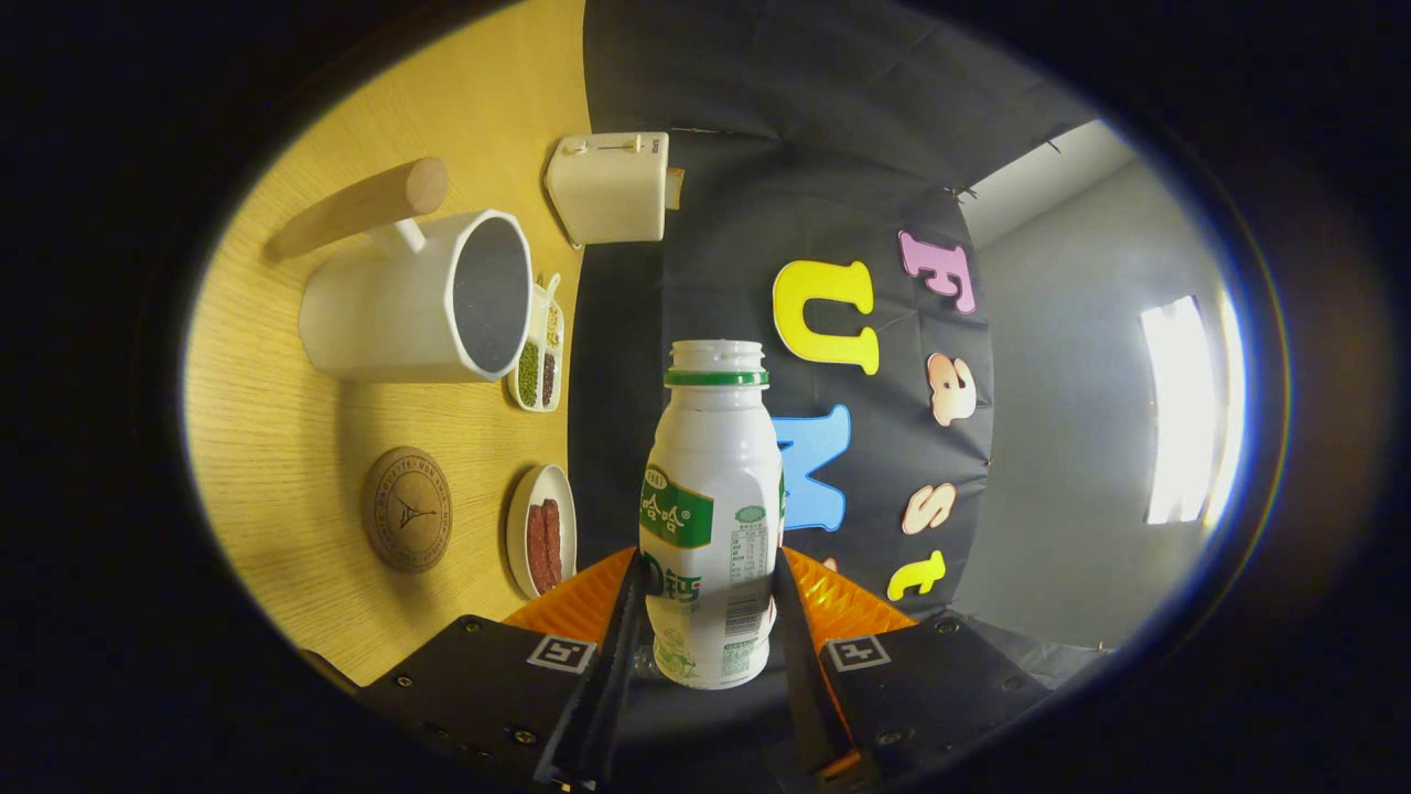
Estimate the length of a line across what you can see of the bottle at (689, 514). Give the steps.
Actual size ≈ 4.9 cm
Opposite edges: (639, 514), (782, 514)
Size in the image = 782 - 639 = 143 px
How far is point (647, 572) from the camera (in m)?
0.124
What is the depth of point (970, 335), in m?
1.069
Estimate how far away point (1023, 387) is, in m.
1.329
